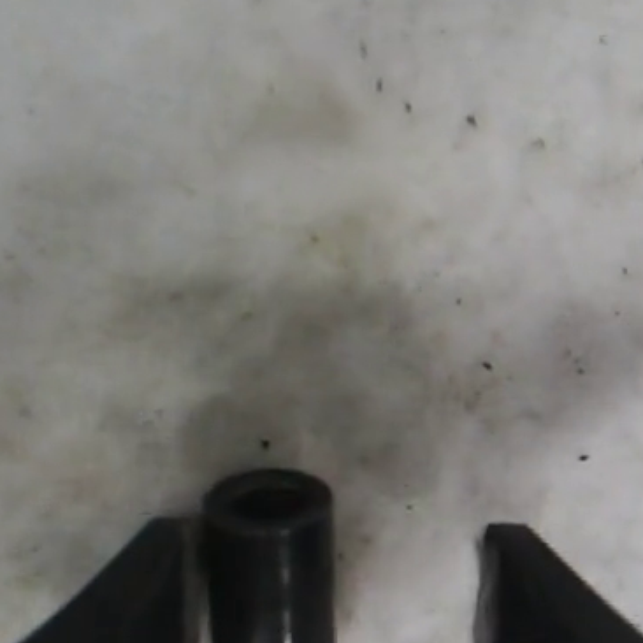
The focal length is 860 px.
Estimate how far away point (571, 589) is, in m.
0.094
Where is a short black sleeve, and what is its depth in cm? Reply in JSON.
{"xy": [271, 628], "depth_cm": 11.2}
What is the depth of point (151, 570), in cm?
9.8
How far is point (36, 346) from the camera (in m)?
0.108
